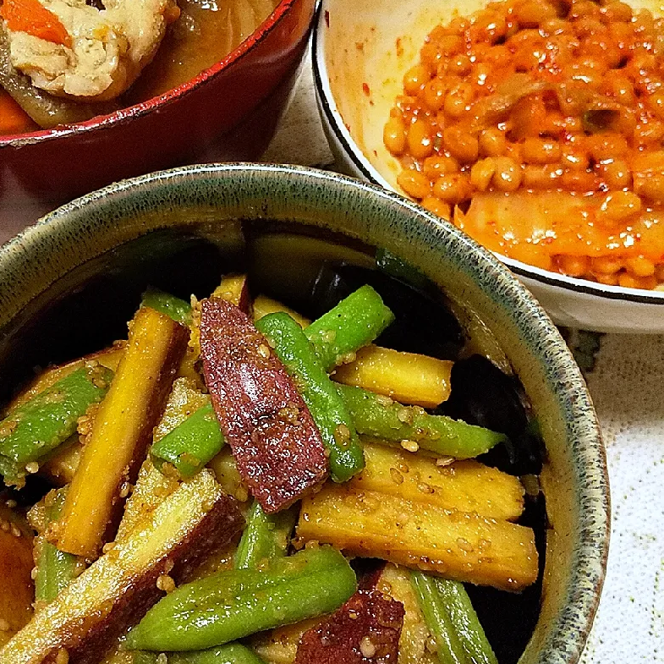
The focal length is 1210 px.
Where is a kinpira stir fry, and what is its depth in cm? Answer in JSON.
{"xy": [242, 547], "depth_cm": 21.4}
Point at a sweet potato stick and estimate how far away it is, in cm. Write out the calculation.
Position in the image: (121, 434)
Edge pixels: (75, 555), (166, 317)
Size in pixels = √((166 - 75)² + (555 - 317)²) = 255 px
Actual size ≈ 4.7 cm
Depth = focal length × actual size / size in pixels = 1210 × 4.7 / 255 = 22.3 cm
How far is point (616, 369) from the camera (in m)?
0.28
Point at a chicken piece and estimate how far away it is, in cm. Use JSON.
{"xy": [103, 27], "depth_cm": 25.8}
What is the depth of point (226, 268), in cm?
24.8
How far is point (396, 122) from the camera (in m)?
0.33
